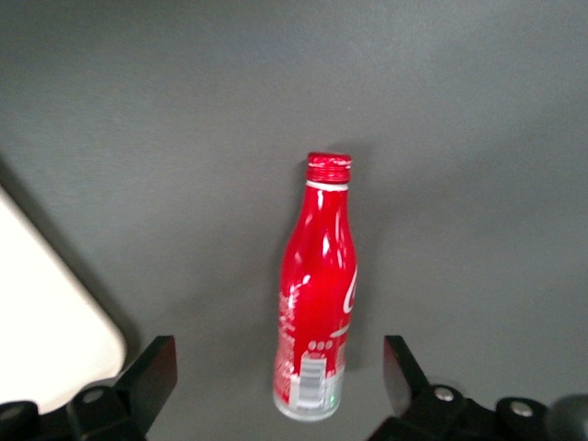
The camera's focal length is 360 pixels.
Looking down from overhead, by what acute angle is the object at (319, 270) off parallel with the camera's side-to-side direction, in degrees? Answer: 86°
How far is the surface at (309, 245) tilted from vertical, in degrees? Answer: 61°
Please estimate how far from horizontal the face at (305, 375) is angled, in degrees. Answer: 7°
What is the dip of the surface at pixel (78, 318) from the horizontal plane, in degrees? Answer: 2°
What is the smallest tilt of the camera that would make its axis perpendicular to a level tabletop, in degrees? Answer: 15°
